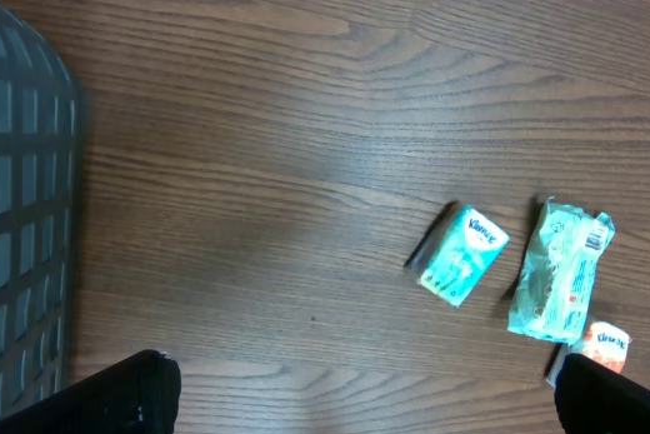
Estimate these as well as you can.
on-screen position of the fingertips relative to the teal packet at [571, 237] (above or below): below
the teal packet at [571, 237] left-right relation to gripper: right
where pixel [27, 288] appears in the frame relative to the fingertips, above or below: above
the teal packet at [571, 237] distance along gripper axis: 23 cm
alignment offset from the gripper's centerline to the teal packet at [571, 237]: right by 18 cm; down by 9 cm
